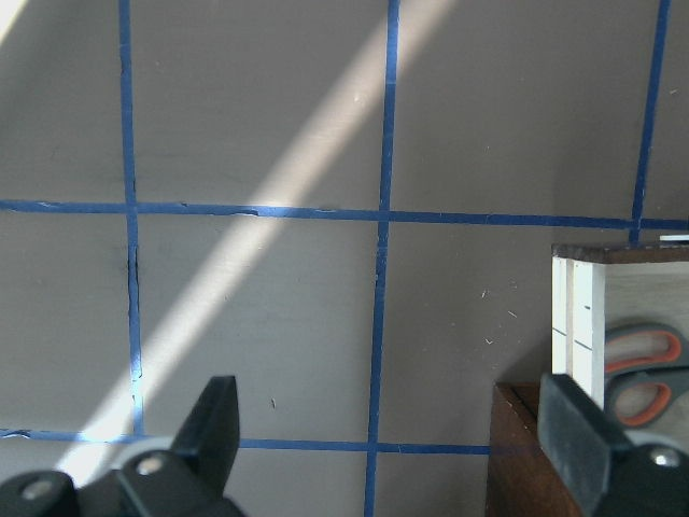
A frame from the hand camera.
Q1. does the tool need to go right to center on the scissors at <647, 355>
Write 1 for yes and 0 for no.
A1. 1

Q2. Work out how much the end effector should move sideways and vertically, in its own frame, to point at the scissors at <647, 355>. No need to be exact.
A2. right: 0.20 m; down: 0.08 m

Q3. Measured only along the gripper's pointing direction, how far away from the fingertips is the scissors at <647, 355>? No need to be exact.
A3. 0.20 m

